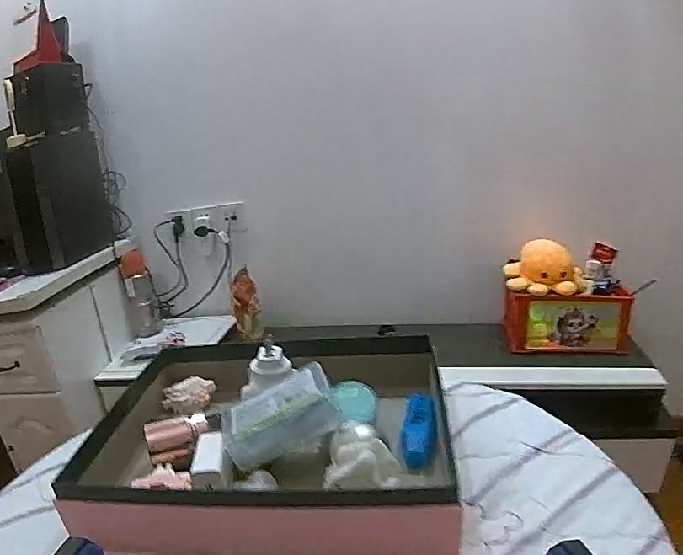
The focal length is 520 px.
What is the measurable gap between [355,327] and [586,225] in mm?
747

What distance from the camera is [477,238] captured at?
144.0cm

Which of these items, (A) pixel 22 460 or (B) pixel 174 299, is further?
(B) pixel 174 299

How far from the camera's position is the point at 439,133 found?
1.374 m

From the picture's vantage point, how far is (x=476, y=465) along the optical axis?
1.252 feet

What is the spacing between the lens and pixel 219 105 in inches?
56.10

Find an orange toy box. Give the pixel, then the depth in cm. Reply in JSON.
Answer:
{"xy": [571, 317], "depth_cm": 123.4}

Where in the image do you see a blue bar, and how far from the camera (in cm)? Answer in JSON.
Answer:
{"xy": [418, 432], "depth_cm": 40.2}

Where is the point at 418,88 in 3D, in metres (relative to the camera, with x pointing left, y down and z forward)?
(-0.209, -0.525, 1.348)

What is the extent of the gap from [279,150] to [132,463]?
3.802 feet

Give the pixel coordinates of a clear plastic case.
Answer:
(280, 414)

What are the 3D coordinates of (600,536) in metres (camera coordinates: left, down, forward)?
(-0.179, 0.164, 0.288)

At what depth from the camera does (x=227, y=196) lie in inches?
59.03

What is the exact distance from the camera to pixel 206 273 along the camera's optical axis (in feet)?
5.130

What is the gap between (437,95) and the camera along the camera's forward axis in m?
1.347

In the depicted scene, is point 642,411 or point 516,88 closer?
point 642,411

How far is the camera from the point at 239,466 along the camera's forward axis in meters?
0.360

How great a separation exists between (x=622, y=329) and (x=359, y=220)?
2.549ft

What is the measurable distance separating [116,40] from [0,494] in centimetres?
143.8

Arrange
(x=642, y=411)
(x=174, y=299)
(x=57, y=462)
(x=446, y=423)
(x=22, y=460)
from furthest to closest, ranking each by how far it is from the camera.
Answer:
(x=174, y=299)
(x=22, y=460)
(x=642, y=411)
(x=57, y=462)
(x=446, y=423)
